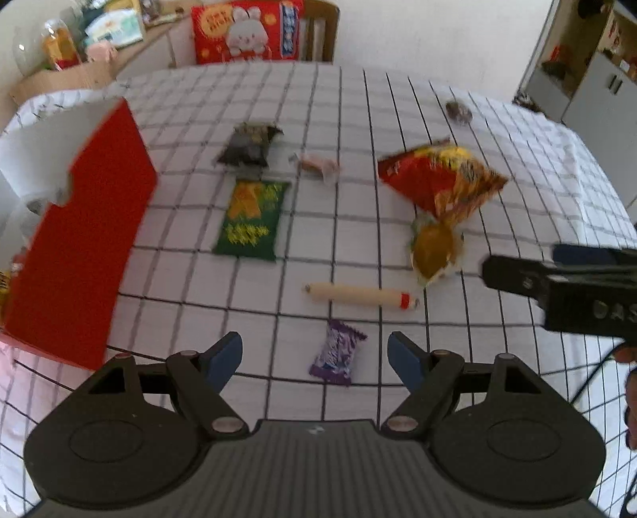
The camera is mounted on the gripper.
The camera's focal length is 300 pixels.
In camera coordinates, pixel [333, 287] has a depth of 220 mm.
The depth of pixel [91, 314] is 175 mm.
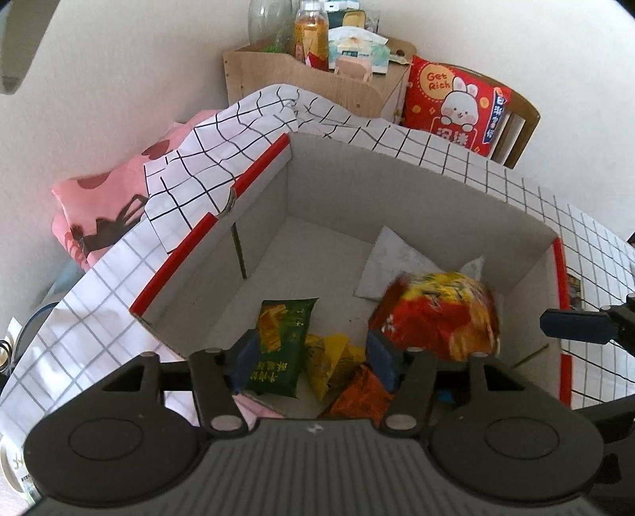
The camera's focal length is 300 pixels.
In camera coordinates, pixel [94, 91] has a depth of 287 mm.
The depth of pixel [289, 191] is 309 mm.
